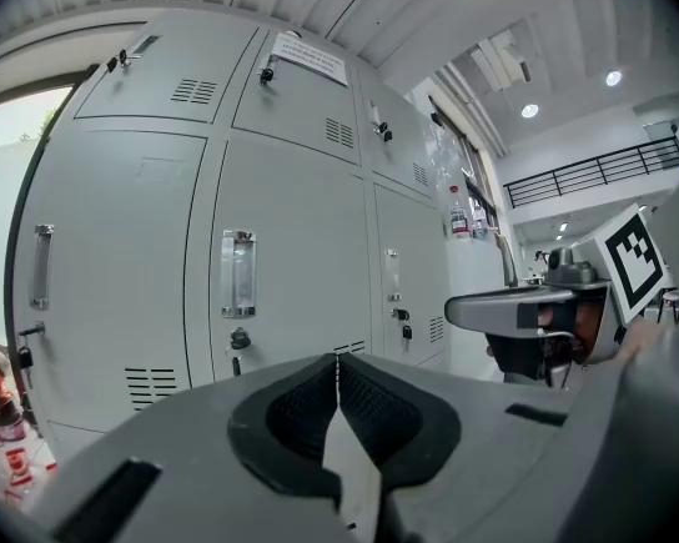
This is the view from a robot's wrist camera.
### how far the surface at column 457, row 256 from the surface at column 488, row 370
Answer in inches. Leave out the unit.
18

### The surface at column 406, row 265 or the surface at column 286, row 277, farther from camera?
surface at column 406, row 265

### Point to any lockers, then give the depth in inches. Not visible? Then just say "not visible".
column 285, row 259, 10 inches

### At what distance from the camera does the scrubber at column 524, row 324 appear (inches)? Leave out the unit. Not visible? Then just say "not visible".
not visible

